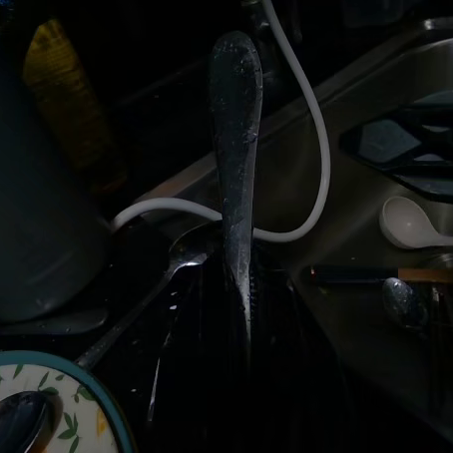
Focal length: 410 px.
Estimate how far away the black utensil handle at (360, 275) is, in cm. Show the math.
Actual size ≈ 10.0 cm
Endpoints: (311, 275), (396, 275)
Apparent size = 396 - 311 = 85 px
Distance = focal length * actual size / apparent size = 410 * 10.0 / 85 = 48.2 cm
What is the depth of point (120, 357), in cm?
23.3
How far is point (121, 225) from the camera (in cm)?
34.6
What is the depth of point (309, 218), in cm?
47.9
